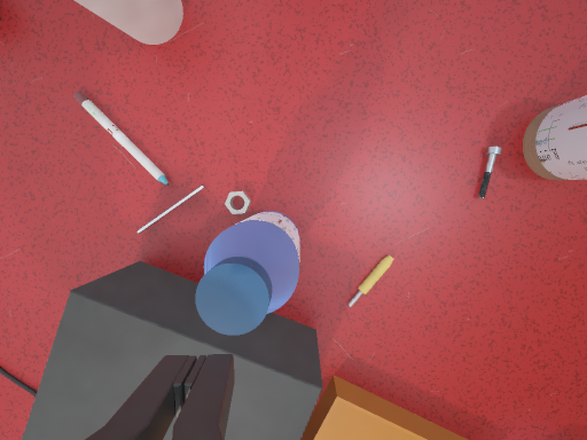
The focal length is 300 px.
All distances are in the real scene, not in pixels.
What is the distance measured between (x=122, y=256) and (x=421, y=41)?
325 mm

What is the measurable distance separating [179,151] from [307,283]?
0.166m

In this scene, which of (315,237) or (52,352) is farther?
(315,237)

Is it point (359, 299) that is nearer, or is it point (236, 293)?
point (236, 293)

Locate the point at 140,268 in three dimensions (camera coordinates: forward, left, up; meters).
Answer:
(0.264, 0.133, -0.042)

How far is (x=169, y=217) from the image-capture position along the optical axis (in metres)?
0.276

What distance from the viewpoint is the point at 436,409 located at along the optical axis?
11.28 inches

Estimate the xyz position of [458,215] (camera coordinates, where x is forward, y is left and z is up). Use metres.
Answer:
(0.270, -0.146, 0.004)

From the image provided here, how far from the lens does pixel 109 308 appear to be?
195mm

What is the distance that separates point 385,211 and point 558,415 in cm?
25.3

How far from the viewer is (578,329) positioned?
0.276m

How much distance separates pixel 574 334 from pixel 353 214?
0.753 ft

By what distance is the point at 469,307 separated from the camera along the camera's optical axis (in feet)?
0.908

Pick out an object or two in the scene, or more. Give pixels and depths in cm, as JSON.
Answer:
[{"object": "bolt", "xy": [488, 169], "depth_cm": 25.7}, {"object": "bottle", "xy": [243, 280], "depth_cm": 12.2}, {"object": "box", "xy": [156, 324], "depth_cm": 19.6}, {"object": "pen", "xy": [120, 138], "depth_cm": 26.3}, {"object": "plug", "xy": [372, 279], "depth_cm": 26.8}, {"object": "nut", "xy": [231, 205], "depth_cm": 26.5}]

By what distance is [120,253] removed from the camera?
28.1 centimetres

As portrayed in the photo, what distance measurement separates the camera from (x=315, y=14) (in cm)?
25.7

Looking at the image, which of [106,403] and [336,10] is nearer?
[106,403]

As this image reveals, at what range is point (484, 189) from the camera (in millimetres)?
260
